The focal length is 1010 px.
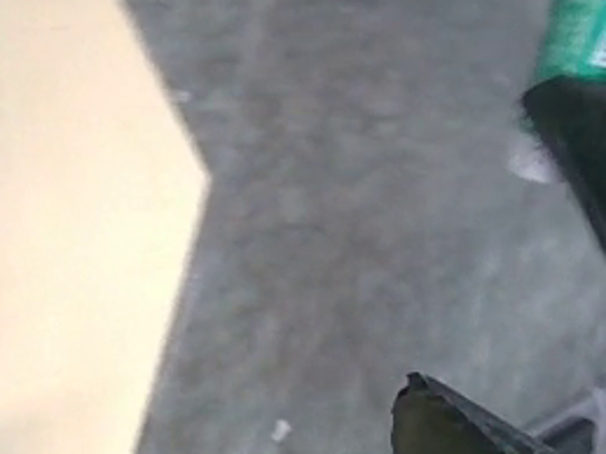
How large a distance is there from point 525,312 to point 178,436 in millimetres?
273

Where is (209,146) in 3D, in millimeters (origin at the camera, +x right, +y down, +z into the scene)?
(-36, -30, 384)

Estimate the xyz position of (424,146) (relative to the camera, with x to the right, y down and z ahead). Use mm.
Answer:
(56, -38, 496)

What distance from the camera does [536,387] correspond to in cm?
63.2

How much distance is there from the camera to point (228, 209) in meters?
0.40

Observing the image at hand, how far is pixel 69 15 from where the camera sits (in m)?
0.32

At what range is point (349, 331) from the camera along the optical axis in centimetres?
47.4

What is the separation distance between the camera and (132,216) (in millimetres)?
355

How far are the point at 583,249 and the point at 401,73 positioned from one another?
23.4 cm

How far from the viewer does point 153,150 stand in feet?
1.18

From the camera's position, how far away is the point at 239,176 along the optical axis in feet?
1.31

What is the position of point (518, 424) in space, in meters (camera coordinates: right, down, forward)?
(0.126, 0.118, 0.622)

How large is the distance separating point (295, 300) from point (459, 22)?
0.530 feet

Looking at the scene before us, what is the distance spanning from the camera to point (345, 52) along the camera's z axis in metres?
0.44

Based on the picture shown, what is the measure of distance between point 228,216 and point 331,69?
82 mm

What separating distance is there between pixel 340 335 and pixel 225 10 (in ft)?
0.54

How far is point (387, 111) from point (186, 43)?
0.13 m

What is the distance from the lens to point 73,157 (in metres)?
0.33
